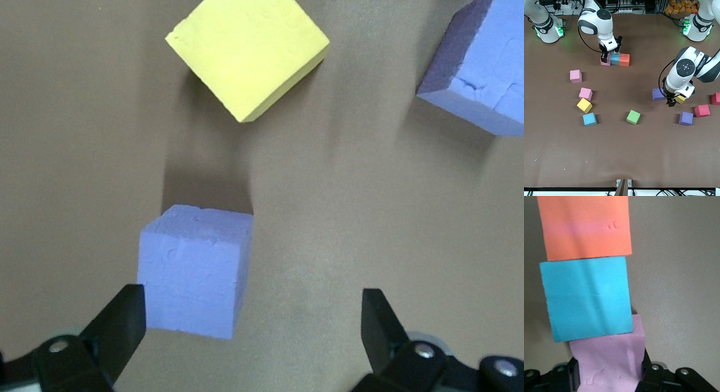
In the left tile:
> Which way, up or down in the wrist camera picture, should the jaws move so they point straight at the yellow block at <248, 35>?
up
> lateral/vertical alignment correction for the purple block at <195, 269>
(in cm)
left: 3.6 centimeters, up: 0.1 centimeters
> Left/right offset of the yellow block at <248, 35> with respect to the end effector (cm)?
left: 0.5 centimeters
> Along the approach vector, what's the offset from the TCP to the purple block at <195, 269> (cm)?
4.5 centimeters
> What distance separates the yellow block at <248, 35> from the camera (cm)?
18.9 centimeters
